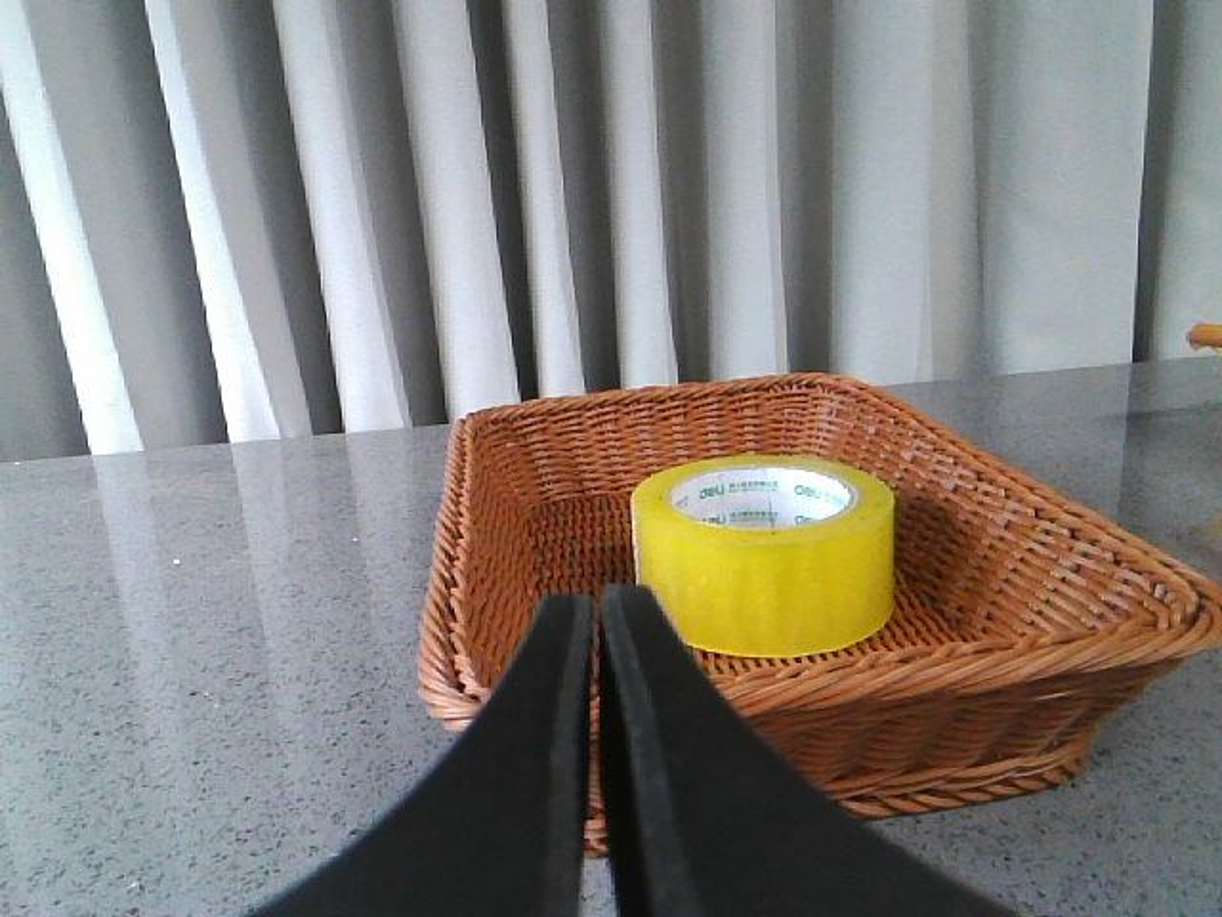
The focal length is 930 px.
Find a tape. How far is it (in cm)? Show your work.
Pixel: (764, 554)
Edge pixels: (634, 556), (892, 556)
Span in pixels = 892 - 634 = 258 px
Real span ≈ 10.4 cm
Depth = focal length · real span / span in pixels = 930 · 10.4 / 258 = 37.5 cm
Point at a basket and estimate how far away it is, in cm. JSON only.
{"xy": [1127, 575], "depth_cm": 31.3}
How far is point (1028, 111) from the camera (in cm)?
74.6
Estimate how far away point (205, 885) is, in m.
0.286
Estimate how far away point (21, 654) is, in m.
0.442
